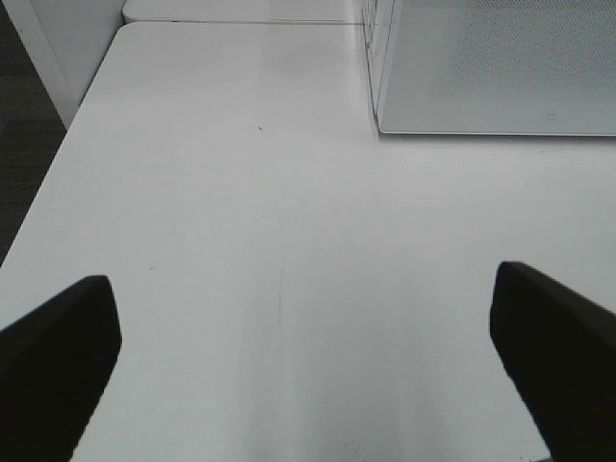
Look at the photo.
Input: Does aligning the hand with the microwave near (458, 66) involve moving right?
Options: Yes | No
Output: Yes
Input: Would moving the gripper 35 inches in its pointing direction leave it still before the microwave?
Options: Yes | No
Output: No
